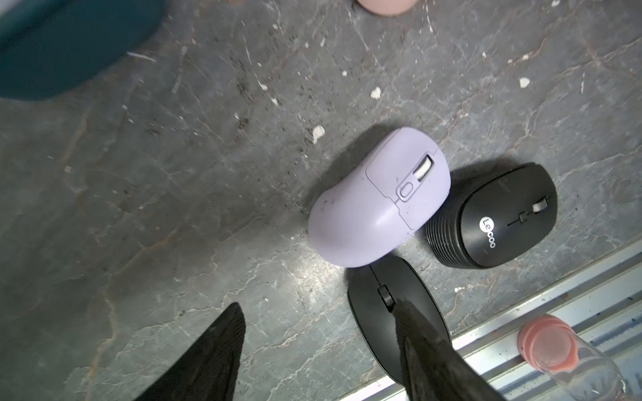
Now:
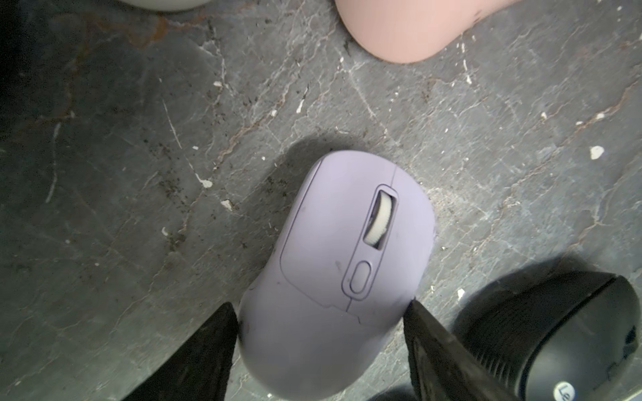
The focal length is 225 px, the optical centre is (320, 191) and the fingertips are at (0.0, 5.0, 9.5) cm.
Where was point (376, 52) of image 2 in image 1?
[370, 8]
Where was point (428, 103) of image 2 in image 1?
[404, 43]
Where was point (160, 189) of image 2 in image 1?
[237, 89]
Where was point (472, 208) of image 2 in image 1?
[434, 115]
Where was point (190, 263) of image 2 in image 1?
[249, 137]
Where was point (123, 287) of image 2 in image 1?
[209, 150]
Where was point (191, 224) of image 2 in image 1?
[253, 112]
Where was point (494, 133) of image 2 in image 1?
[448, 65]
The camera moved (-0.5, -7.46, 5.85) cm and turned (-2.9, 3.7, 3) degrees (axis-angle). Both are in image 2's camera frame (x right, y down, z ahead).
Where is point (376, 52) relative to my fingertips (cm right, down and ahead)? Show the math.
In image 1: (370, 8)
Lens distortion: small, but non-square pixels can throw off triangulation
Estimated depth ≈ 9.3 cm
Right of the camera ≈ 2.3 cm
Down from the camera ≈ -5.4 cm
Offset = (right, down, depth) − fingertips = (2.3, -5.4, 9.3) − (0.0, 5.0, 9.5) = (2.3, -10.4, -0.2) cm
Between the fingers? no
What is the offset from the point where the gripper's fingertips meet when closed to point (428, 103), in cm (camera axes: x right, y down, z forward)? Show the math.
In image 1: (404, 43)
Lens distortion: small, but non-square pixels can throw off triangulation
Estimated depth ≈ 10.6 cm
Right of the camera ≈ 5.1 cm
Down from the camera ≈ -3.9 cm
Offset = (right, down, depth) − fingertips = (5.1, -3.9, 10.6) − (0.0, 5.0, 9.5) = (5.1, -8.9, 1.1) cm
Between the fingers? no
